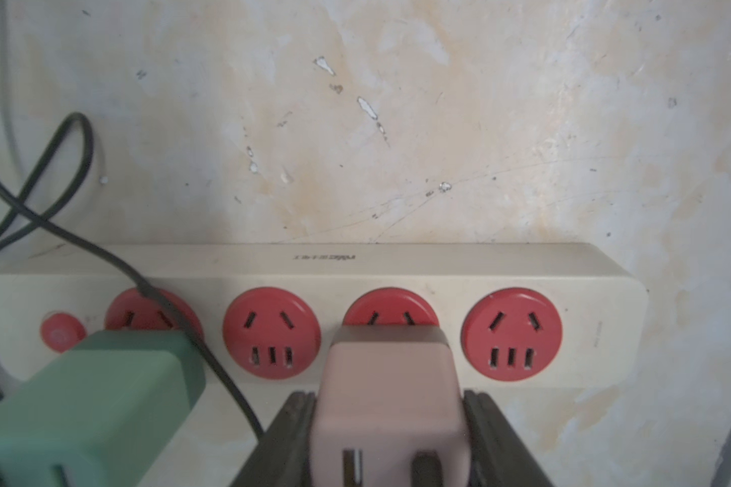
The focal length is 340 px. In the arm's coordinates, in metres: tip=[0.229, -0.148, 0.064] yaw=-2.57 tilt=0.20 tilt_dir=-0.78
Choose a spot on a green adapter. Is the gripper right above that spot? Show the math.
Green adapter: pixel (79, 432)
Spot straight below the gripper: (378, 399)
Gap right in the image ≈ -0.071 m
Gap up in the image ≈ 0.005 m, ignoring height (the point only appears below the landing spot because of the viewpoint)
Image right, in the arm's axes = (cos(yaw), sin(yaw)) = (cos(-2.57), sin(-2.57)) = (-0.841, -0.541)
Image up, in the arm's axes = (-sin(yaw), cos(yaw)) = (0.541, -0.841)
Move = gap right × image right + gap up × image up = -0.071 × (-0.841, -0.541) + 0.005 × (0.541, -0.841) = (0.062, 0.034) m
Goal = tip + move = (0.229, -0.148) + (0.062, 0.034) = (0.291, -0.114) m
Distance to move = √(0.062² + 0.034²) = 0.071 m
Lined up (within 0.02 m)? 0.071 ≥ 0.02, so no
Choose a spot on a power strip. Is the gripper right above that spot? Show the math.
Power strip: pixel (62, 281)
Spot straight below the gripper: (378, 399)
Gap right in the image ≈ -0.109 m
Gap up in the image ≈ 0.020 m
Image right, in the arm's axes = (cos(yaw), sin(yaw)) = (cos(-2.57), sin(-2.57)) = (-0.841, -0.541)
Image up, in the arm's axes = (-sin(yaw), cos(yaw)) = (0.541, -0.841)
Move = gap right × image right + gap up × image up = -0.109 × (-0.841, -0.541) + 0.020 × (0.541, -0.841) = (0.102, 0.042) m
Goal = tip + move = (0.229, -0.148) + (0.102, 0.042) = (0.331, -0.106) m
Distance to move = √(0.102² + 0.042²) = 0.110 m
Lined up (within 0.02 m)? 0.110 ≥ 0.02, so no
